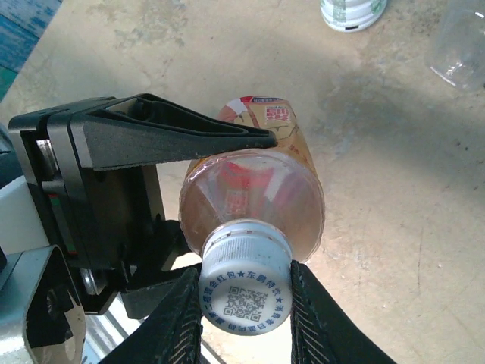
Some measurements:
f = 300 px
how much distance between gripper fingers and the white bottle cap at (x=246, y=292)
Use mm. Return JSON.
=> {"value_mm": 11}
